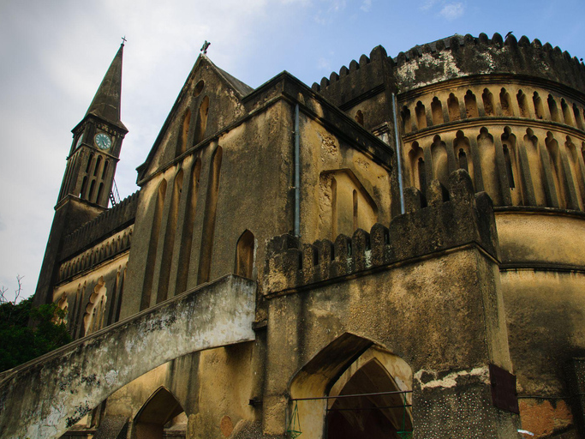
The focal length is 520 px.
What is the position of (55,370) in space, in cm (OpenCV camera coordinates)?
(-291, 185, 642)

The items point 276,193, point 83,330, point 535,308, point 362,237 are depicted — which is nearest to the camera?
point 362,237

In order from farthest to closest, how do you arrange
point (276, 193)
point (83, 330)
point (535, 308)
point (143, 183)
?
point (83, 330)
point (143, 183)
point (535, 308)
point (276, 193)

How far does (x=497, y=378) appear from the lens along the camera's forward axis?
16.4 ft

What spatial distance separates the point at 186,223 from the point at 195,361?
3.01m

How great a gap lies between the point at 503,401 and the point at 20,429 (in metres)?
5.37

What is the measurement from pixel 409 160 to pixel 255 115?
5.14m

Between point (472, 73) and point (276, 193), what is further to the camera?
point (472, 73)

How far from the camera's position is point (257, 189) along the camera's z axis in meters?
8.72

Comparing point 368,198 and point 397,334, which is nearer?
point 397,334

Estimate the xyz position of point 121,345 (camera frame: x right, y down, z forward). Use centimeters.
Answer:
(-227, 166, 691)

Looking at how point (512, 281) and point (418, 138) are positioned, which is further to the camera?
point (418, 138)

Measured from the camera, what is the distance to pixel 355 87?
13.9 metres

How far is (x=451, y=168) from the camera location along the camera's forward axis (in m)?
12.3

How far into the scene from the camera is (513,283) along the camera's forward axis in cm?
1069

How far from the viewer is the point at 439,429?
16.6 ft

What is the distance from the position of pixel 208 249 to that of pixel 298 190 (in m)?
2.37

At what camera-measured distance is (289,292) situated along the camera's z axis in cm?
728

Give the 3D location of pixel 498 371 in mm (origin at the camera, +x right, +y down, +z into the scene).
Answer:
(2041, 1503, 5070)

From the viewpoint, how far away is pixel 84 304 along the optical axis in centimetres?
2086

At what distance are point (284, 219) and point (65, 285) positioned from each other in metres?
18.1

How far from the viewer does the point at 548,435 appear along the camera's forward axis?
366 inches

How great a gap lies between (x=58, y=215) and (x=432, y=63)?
20.1 m
